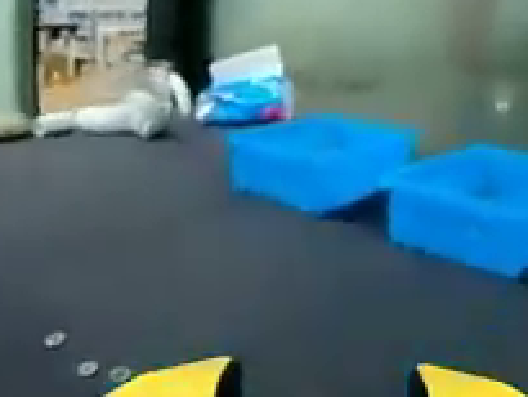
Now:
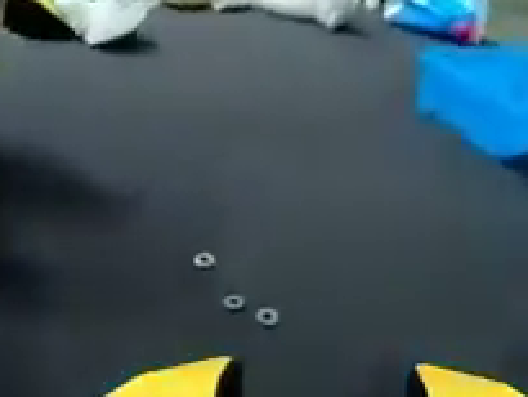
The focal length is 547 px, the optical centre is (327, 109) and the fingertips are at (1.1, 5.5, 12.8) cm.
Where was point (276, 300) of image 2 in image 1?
[127, 361]
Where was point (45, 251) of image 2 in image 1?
out of view
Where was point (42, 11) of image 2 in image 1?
out of view
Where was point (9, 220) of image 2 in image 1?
out of view
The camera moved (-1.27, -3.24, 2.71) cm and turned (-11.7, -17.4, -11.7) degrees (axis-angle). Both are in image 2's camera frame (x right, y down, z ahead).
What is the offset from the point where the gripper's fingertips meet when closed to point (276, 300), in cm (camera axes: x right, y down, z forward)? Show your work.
Match in image 1: (127, 361)
Lens distortion: too large to triangulate
Depth ≈ 24.3 cm
Right of the camera ≈ -2.4 cm
Down from the camera ≈ 8.9 cm
Offset = (right, down, depth) − fingertips = (-2.4, 8.9, 24.3) − (1.1, 5.5, 12.8) = (-3.5, 3.4, 11.5) cm
Is that point where the fingertips would close? no
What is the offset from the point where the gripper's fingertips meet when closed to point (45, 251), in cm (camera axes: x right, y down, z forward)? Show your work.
Match in image 1: out of view, so can't triangulate
Depth ≈ 23.8 cm
Right of the camera ≈ -14.0 cm
Down from the camera ≈ 7.0 cm
Offset = (right, down, depth) − fingertips = (-14.0, 7.0, 23.8) − (1.1, 5.5, 12.8) = (-15.1, 1.5, 11.0) cm
Is that point where the fingertips would close? no
